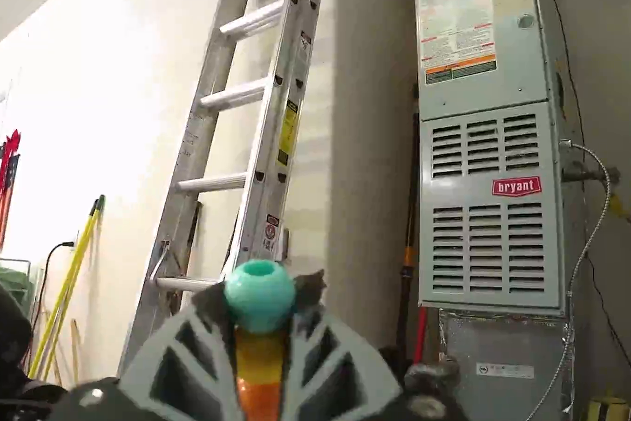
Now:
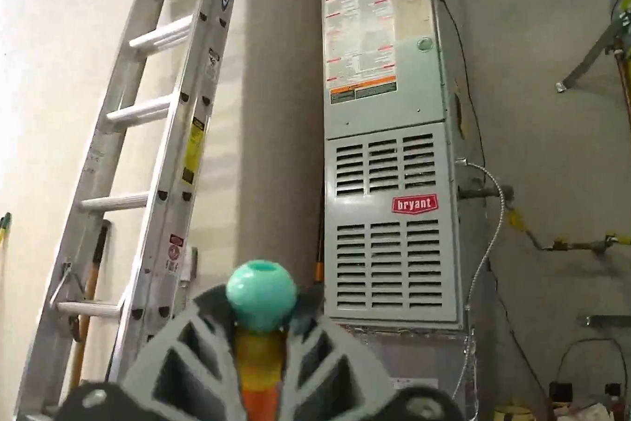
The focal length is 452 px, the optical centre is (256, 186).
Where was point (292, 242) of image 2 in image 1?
[385, 225]
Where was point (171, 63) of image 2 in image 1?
[259, 48]
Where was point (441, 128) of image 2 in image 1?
[544, 108]
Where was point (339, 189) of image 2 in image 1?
[436, 171]
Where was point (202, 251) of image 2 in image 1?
[293, 233]
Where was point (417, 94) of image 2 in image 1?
[518, 73]
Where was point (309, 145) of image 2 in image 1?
[403, 127]
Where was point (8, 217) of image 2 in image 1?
[102, 198]
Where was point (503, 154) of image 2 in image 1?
[603, 136]
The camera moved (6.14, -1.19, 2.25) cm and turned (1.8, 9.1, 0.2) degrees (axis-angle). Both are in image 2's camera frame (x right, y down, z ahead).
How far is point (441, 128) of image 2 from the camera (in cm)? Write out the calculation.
Match in image 1: (544, 108)
Lens distortion: too large to triangulate
Estimated depth ≈ 114.3 cm
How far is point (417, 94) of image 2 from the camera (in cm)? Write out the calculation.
Match in image 1: (518, 73)
Lens distortion: too large to triangulate
Estimated depth ≈ 119.8 cm
